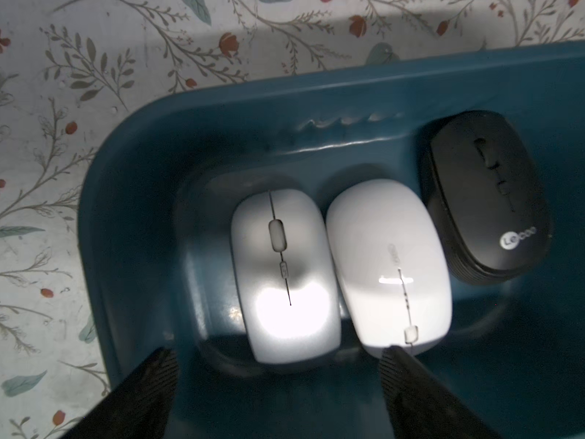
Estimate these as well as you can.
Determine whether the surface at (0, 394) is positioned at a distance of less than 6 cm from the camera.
no
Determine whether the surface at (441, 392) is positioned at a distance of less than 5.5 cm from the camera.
no
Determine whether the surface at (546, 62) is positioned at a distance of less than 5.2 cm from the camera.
no
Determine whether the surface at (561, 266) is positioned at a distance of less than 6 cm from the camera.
no
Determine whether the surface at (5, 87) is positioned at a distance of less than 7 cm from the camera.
no
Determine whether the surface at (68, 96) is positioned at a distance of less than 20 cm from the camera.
yes
